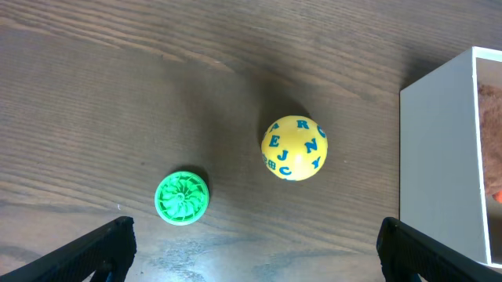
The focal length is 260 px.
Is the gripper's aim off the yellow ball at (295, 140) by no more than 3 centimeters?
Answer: nope
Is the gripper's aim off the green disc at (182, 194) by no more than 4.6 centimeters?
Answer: nope
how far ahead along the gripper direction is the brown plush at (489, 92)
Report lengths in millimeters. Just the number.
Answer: 169
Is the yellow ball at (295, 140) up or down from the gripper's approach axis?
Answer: down
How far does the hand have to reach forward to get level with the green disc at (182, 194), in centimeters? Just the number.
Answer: 12.8
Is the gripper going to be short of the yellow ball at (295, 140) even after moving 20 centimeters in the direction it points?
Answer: nope
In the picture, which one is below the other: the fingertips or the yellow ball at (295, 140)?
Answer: the fingertips
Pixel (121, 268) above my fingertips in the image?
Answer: nope
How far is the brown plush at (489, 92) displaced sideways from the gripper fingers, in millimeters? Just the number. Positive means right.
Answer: +228
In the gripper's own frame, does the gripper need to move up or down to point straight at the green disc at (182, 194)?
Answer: down
